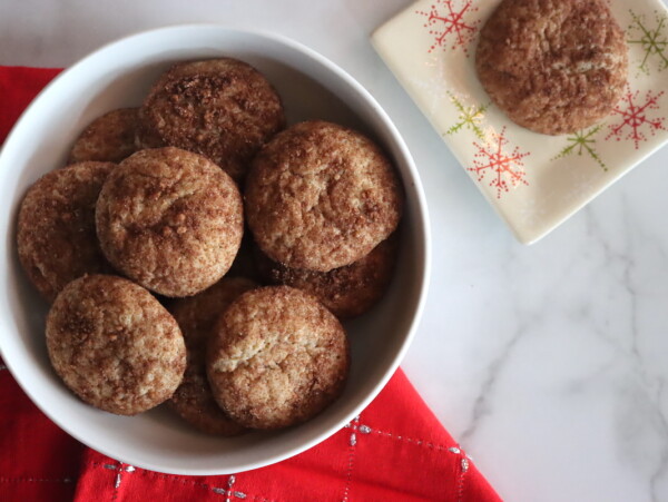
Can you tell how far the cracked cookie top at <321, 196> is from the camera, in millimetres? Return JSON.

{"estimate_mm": 474}

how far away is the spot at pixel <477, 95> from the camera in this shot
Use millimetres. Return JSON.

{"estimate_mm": 558}

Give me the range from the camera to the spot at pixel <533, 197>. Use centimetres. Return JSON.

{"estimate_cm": 55.5}

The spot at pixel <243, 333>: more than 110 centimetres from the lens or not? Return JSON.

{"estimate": false}

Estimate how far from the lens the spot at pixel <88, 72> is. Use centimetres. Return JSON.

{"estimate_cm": 48.0}

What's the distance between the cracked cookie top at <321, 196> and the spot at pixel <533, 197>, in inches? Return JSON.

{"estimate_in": 5.5}

